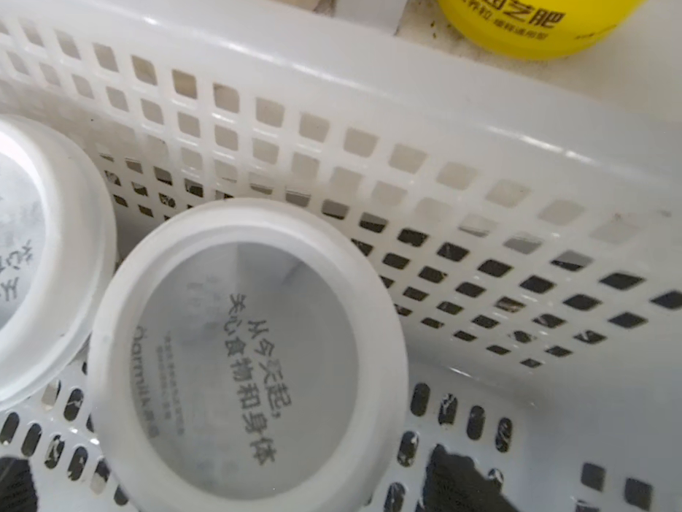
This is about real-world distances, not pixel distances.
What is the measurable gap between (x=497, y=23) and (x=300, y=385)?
135 mm

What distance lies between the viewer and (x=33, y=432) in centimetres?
16.8

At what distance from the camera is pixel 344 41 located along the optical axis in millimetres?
97

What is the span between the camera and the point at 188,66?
0.100 metres

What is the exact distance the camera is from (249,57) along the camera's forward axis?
9.5 centimetres

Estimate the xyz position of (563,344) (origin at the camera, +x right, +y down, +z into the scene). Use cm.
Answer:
(6.0, 2.2, 16.0)

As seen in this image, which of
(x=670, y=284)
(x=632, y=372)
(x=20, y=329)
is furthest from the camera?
(x=632, y=372)

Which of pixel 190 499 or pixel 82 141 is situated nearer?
pixel 190 499

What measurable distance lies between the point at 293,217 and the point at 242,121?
0.025 metres

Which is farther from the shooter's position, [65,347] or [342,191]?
[342,191]

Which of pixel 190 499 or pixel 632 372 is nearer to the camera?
pixel 190 499

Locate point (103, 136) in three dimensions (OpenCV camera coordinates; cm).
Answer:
(-7.0, -3.3, 13.2)

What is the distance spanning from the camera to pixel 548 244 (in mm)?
123

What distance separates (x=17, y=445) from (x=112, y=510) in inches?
1.61

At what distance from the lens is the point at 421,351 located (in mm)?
191

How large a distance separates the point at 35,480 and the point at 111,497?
0.094 ft

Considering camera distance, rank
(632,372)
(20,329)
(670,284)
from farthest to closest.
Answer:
1. (632,372)
2. (670,284)
3. (20,329)

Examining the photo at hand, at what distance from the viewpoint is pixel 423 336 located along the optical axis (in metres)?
0.185

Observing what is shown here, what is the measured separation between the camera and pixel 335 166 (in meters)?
0.118

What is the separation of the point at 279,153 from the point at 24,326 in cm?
6.9

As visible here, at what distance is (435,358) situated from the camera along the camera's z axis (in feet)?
0.623

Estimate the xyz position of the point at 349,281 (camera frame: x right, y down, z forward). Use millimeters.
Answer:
(1, 5, 110)
